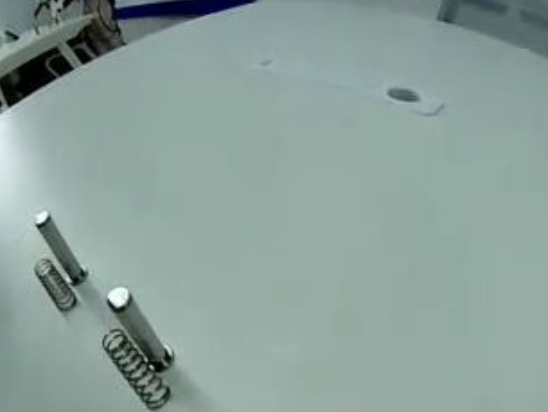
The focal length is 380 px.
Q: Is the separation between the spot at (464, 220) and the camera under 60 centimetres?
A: Yes.
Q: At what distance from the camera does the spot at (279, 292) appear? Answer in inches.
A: 8.7 inches from the camera.
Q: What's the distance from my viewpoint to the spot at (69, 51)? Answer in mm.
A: Estimated at 1823 millimetres.
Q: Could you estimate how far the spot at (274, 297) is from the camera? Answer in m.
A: The camera is 0.217 metres from the spot at (274, 297).
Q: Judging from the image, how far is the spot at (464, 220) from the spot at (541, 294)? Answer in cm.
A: approx 8.0 centimetres
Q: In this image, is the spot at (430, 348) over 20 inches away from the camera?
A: No.
